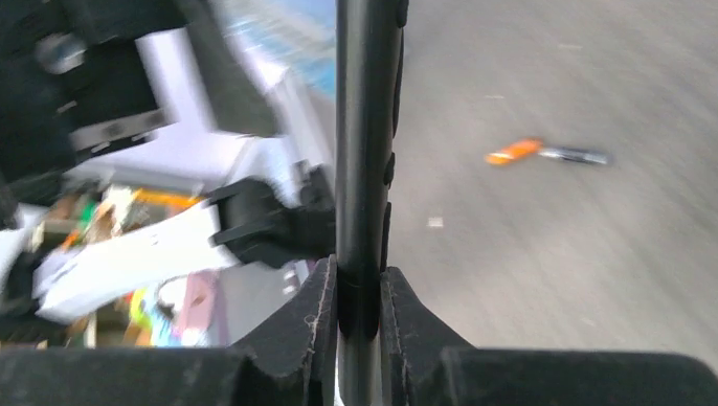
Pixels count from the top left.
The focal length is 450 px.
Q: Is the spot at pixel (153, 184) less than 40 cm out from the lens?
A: No.
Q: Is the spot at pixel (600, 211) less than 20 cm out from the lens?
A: No.
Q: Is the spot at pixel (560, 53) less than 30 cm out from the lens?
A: No.
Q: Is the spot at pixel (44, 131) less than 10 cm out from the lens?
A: No.
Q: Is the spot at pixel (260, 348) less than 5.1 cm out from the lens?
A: No.
